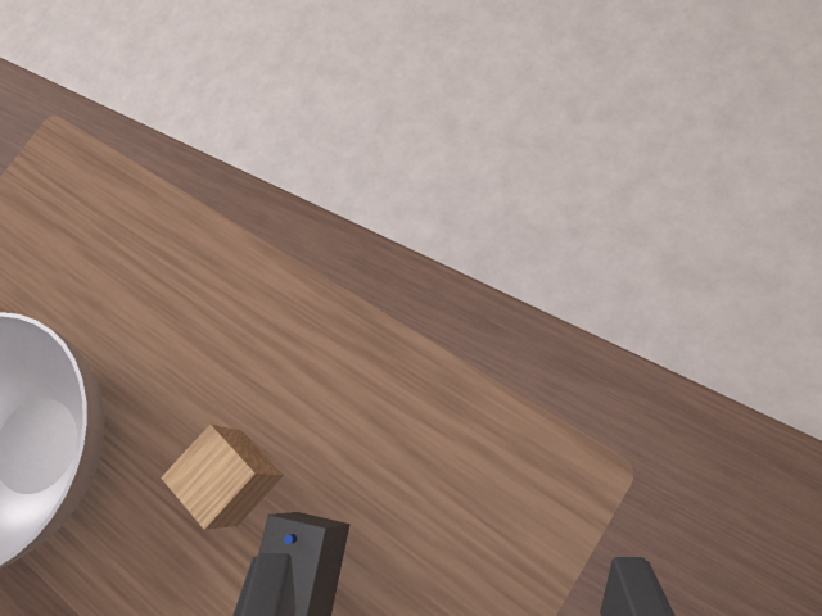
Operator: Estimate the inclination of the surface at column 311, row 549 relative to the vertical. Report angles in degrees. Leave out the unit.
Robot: 90
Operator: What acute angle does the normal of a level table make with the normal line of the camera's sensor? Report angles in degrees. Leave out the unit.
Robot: 20
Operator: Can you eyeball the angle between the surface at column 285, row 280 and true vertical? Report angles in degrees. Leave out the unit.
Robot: 90
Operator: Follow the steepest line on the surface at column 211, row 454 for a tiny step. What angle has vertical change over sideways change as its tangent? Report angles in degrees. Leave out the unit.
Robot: 0
